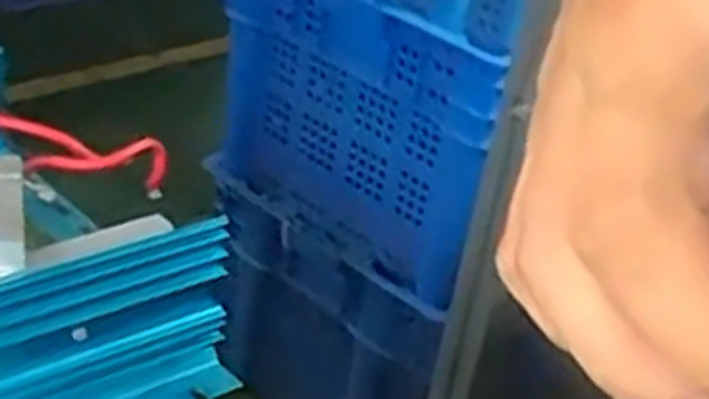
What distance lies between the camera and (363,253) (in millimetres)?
1386

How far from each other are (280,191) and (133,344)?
1.019 meters

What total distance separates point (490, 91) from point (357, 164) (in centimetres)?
23.9

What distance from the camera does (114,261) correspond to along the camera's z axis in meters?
0.429

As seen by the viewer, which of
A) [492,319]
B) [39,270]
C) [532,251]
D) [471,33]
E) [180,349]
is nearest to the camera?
[532,251]

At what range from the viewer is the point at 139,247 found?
17.09 inches

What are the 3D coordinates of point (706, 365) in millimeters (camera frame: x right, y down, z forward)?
(56, 27, 195)

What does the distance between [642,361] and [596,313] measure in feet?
0.037

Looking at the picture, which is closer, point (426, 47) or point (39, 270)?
point (39, 270)

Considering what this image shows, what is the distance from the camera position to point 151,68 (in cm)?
253.7

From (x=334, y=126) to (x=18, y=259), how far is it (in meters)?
0.986

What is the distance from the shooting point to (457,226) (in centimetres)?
127.8

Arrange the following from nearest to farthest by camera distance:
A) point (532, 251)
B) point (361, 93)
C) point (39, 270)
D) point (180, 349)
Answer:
point (532, 251), point (39, 270), point (180, 349), point (361, 93)

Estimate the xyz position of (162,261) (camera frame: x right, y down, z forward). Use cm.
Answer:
(-7.2, 2.3, 44.3)

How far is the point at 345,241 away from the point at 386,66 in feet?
0.735

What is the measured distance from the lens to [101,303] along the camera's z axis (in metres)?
0.430

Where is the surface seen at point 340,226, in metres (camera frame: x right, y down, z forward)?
(-0.017, 0.032, 1.410)

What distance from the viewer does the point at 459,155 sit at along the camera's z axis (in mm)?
1258

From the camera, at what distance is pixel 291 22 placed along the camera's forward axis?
4.460ft

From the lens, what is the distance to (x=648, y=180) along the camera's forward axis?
0.200m

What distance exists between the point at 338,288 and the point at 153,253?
98.0cm

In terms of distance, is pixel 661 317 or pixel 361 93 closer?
pixel 661 317

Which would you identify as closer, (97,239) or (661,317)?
(661,317)
